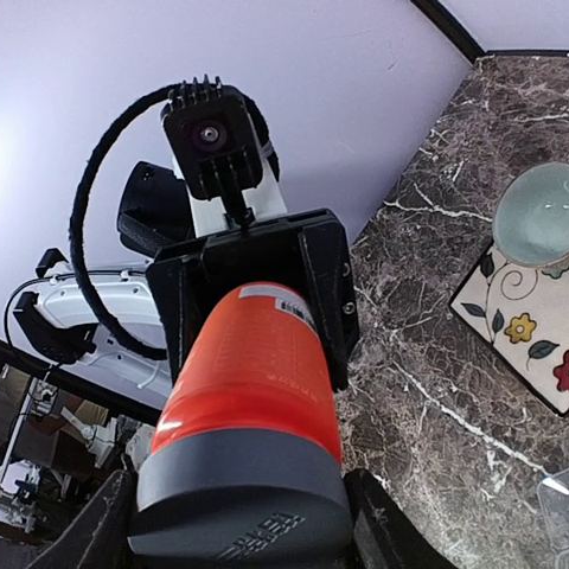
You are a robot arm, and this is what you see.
Which way does the flowered tile @ (x=554, y=323) travel if it's shoved outward, away from the photo's middle, right or left?
Right.
If you had to nudge the flowered tile @ (x=554, y=323) out of the gripper's reach, which direction, right or left, in the camera frame would you nudge it?
Right.
